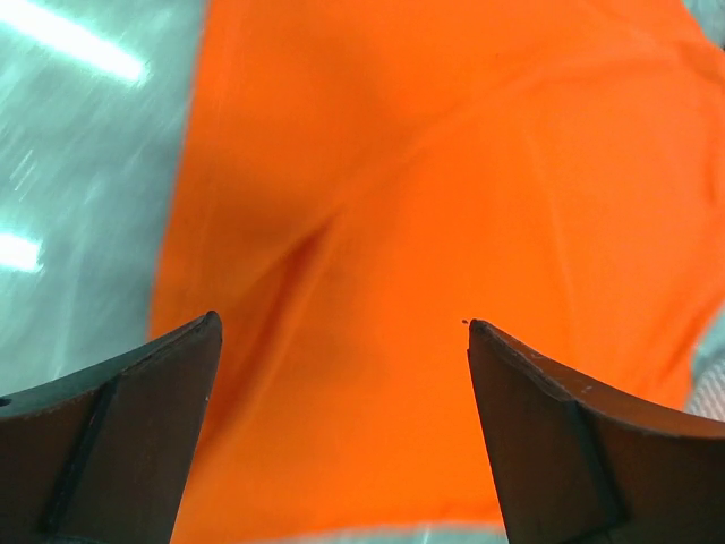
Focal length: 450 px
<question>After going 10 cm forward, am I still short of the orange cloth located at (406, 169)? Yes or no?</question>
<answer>Yes.</answer>
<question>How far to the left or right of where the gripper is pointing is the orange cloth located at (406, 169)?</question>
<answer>3.0 cm right.</answer>
